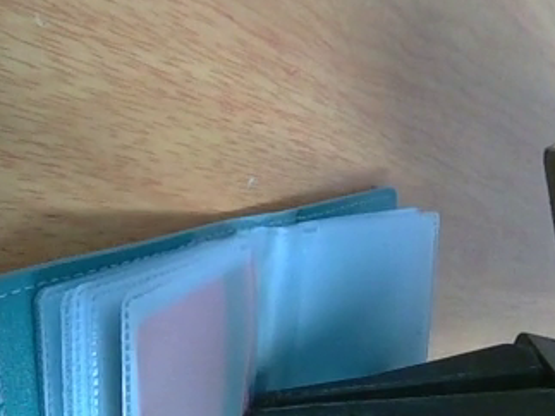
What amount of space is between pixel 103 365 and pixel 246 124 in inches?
3.05

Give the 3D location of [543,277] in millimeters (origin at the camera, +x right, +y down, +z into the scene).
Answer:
(147, 40, 391)

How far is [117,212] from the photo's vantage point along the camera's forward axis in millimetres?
145

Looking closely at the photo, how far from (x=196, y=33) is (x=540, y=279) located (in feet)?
0.96

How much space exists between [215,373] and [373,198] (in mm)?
93

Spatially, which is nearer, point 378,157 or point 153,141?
point 153,141

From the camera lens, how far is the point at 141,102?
0.483ft

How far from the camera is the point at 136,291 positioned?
0.13 m

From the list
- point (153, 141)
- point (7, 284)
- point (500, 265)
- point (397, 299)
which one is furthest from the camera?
point (500, 265)

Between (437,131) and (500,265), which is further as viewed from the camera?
(500,265)

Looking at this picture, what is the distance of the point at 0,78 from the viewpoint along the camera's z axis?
0.394ft

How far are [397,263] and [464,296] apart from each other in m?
0.12

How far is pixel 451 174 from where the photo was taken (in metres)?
0.28

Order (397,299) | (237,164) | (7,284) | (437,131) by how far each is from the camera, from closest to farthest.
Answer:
(7,284) → (237,164) → (397,299) → (437,131)

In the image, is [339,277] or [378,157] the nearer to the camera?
[339,277]

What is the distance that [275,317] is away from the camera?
17.9cm

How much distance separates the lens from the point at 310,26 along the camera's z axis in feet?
0.63

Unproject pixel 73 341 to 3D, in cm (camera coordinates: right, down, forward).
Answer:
(-3.7, 2.4, 11.9)

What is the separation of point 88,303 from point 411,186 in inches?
6.21

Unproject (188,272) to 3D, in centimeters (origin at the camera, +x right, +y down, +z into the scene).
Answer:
(-1.9, 1.4, 14.3)

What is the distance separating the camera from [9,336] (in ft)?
0.39

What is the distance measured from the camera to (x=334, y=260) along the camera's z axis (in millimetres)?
188
